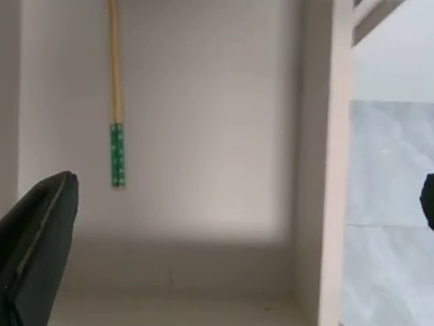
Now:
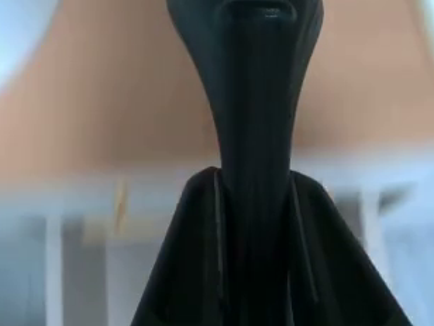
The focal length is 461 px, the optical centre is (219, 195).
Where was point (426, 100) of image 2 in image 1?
out of view
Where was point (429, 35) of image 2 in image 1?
out of view
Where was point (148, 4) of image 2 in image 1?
out of view
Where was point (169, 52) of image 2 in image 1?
out of view
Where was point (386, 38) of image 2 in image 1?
out of view
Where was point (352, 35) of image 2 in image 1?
out of view
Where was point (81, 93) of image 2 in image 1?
out of view
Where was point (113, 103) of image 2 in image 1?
out of view
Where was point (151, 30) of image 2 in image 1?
out of view
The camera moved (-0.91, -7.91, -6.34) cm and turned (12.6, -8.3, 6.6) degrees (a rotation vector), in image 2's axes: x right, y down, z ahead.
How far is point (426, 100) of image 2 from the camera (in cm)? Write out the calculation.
Match in image 1: out of view, so can't triangulate
Depth ≈ 18.3 cm
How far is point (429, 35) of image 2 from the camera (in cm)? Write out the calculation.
Match in image 1: out of view, so can't triangulate
Depth ≈ 18.5 cm
